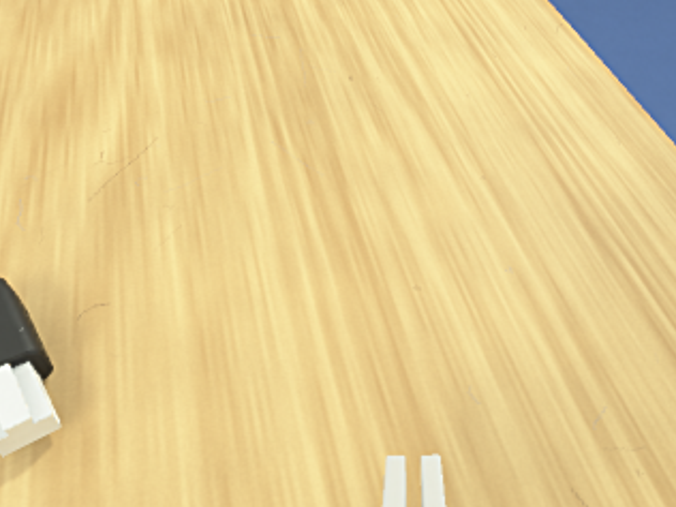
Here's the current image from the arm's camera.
The distance between the lens and the surface at (465, 456) is 13.1 cm.
Out of the surface at (281, 450) and the surface at (362, 306), closest to the camera is the surface at (281, 450).
The segment joining the surface at (465, 456) and the surface at (642, 232) has a length of 10.3 cm.
Between the surface at (362, 306) and the surface at (259, 330), the distance is 2.8 cm.
The camera is separated from the surface at (469, 7) by 27.4 cm.
